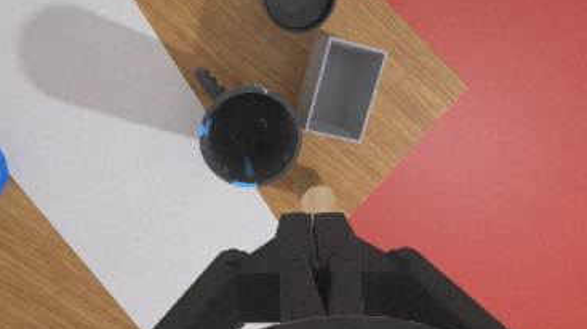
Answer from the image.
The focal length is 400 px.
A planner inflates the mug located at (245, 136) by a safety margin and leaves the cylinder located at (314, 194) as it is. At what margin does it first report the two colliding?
4.4 cm
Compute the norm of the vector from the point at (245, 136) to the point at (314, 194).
10.4 cm
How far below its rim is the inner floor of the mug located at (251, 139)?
10.2 cm
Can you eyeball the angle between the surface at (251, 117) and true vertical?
90°
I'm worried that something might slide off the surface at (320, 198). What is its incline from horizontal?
0°
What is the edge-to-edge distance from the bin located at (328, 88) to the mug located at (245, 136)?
0.9 cm
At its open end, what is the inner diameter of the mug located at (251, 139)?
8.3 cm
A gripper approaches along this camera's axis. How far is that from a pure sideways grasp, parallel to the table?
71°
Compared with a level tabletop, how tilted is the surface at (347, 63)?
0°
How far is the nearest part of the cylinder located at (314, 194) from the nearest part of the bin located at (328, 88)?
5.4 cm
